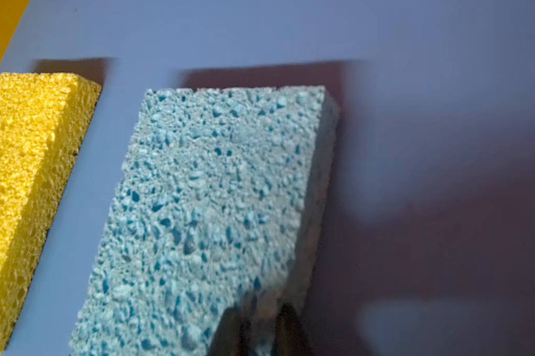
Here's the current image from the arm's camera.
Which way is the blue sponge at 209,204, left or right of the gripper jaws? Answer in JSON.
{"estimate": "left"}
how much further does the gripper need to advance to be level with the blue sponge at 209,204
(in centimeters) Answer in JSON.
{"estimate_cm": 2.3}
